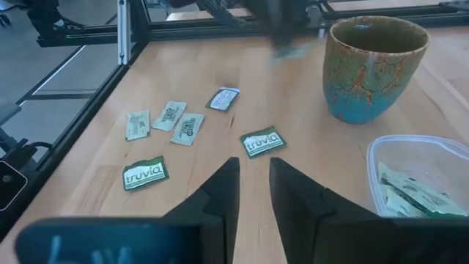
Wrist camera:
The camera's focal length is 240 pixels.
- the green packet at pixel column 145, row 172 breadth: 51 mm.
- est. distance the green packet at pixel column 145, row 172 to the mug at pixel column 377, row 45: 332 mm.
- the mug at pixel column 377, row 45 span: 130 mm.
- range to the green packet at pixel column 145, row 172: 290 mm.
